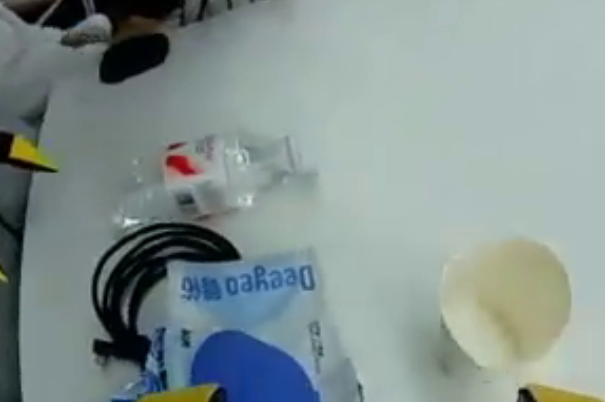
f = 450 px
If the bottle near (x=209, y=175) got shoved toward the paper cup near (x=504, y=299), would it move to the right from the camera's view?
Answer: yes
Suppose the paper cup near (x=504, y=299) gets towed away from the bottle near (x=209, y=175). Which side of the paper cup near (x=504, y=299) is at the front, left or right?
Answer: right
